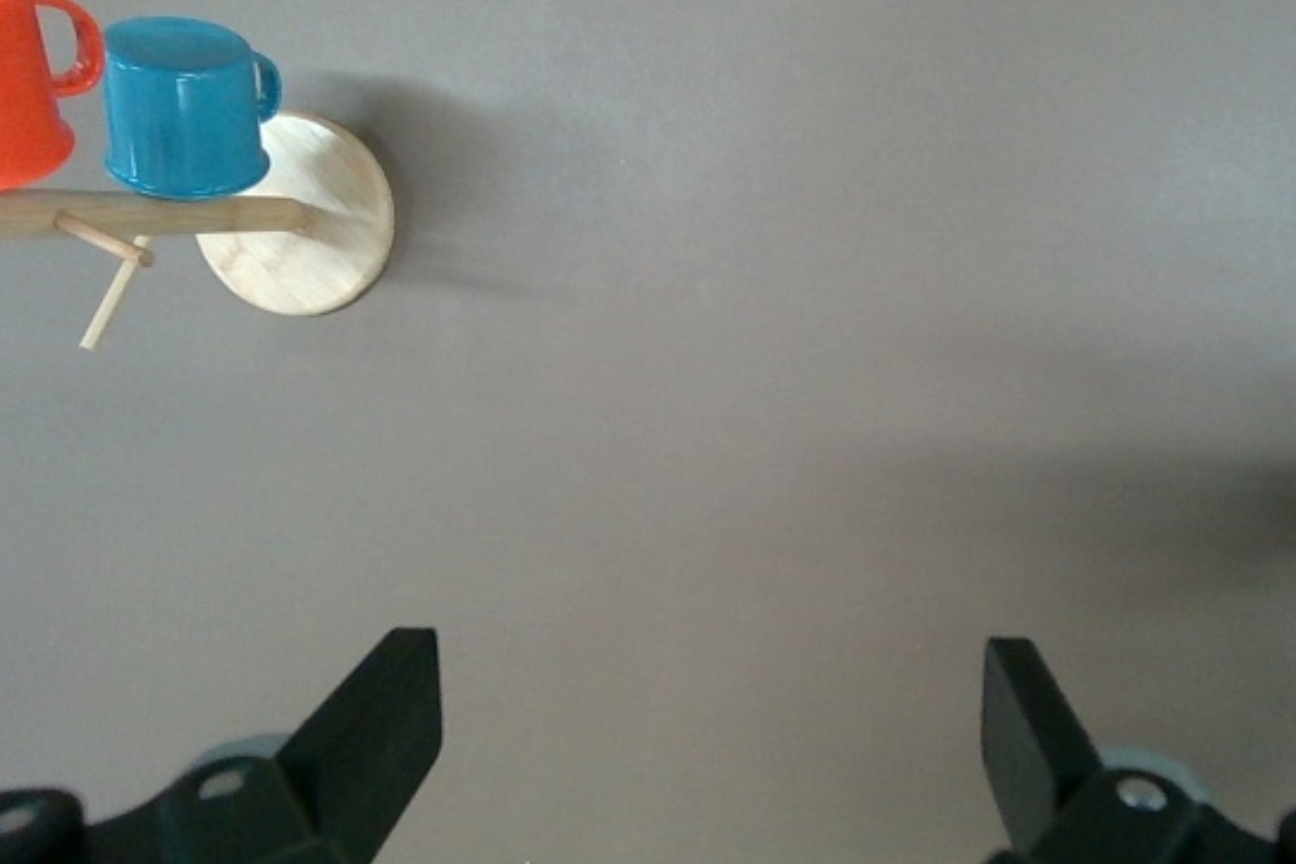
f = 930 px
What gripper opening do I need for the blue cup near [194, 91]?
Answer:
8.3 cm
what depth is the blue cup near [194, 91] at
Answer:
44.6 cm
